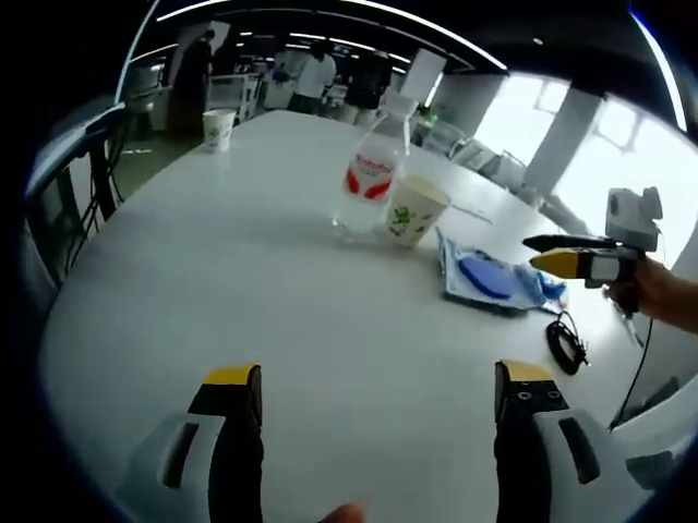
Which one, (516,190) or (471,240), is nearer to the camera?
(471,240)

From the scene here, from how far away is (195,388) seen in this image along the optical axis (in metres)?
0.11

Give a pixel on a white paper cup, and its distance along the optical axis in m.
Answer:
(416, 210), 0.263 m

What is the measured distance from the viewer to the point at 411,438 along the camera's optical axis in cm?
13.7

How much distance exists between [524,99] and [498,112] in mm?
630

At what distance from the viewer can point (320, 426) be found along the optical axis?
0.415ft

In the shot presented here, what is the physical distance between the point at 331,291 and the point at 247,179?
239mm

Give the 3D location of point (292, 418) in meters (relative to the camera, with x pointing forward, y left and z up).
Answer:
(0.124, 0.052, -0.100)

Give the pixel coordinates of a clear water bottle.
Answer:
(371, 180)

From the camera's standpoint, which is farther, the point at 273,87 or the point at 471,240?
the point at 273,87

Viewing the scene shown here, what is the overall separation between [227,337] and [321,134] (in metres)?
0.64

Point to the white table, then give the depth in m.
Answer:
[251, 294], 0.179 m

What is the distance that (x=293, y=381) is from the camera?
144mm

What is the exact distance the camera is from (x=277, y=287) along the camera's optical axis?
0.20 metres

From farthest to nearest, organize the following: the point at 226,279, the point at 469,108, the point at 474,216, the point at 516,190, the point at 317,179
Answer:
the point at 469,108 > the point at 516,190 > the point at 474,216 > the point at 317,179 > the point at 226,279

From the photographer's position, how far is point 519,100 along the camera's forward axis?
2475mm

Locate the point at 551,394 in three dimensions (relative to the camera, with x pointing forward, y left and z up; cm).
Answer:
(5.9, -7.0, -4.9)

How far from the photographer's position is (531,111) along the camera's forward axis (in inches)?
89.90

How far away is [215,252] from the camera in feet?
0.64

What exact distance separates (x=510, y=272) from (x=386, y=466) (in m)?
0.36
